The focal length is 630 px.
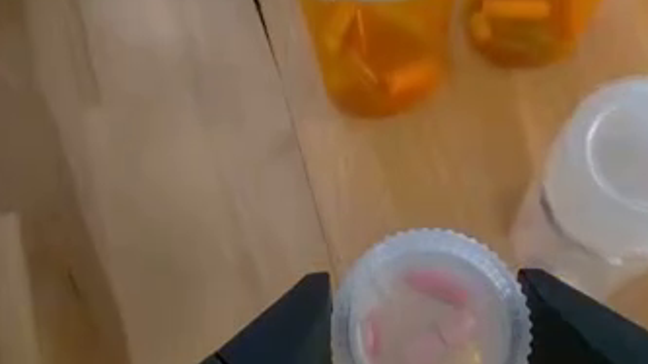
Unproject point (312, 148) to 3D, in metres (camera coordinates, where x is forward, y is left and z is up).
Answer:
(0.187, 0.003, 0.010)

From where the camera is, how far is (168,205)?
1.127ft

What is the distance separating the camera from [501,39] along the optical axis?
182 mm

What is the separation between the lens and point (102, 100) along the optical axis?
372 millimetres

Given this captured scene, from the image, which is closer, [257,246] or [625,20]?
[625,20]

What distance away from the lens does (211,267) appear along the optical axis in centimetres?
32.9

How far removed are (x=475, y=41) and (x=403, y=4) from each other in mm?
61

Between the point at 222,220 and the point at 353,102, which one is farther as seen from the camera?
the point at 222,220

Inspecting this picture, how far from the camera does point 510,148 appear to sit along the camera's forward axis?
179 millimetres

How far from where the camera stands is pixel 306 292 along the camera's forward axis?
9.6 cm

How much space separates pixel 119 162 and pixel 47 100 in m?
0.06

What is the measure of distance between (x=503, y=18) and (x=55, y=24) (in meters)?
0.31

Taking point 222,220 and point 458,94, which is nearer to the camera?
point 458,94

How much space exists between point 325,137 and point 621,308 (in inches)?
3.72

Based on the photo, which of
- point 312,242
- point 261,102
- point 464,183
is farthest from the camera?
point 261,102

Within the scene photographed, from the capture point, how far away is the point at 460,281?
0.10m

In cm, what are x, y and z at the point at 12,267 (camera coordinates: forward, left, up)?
(34.0, 16.2, -4.5)

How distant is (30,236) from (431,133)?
251 mm

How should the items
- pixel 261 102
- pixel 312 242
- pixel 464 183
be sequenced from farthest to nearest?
pixel 261 102 > pixel 312 242 > pixel 464 183

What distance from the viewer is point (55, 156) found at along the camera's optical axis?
0.36m

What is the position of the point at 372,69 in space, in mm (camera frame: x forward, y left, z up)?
(170, -13, 30)

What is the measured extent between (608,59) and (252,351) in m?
0.16

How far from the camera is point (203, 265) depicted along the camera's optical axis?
329mm
